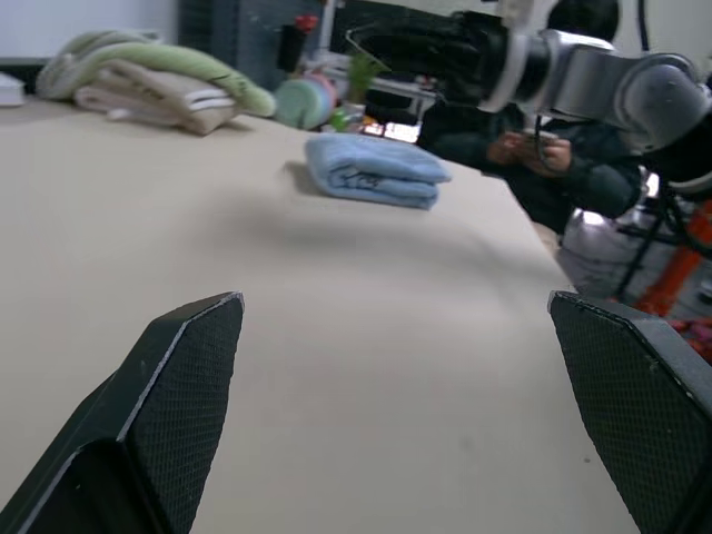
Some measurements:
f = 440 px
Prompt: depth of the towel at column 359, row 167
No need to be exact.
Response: Approximately 46 cm

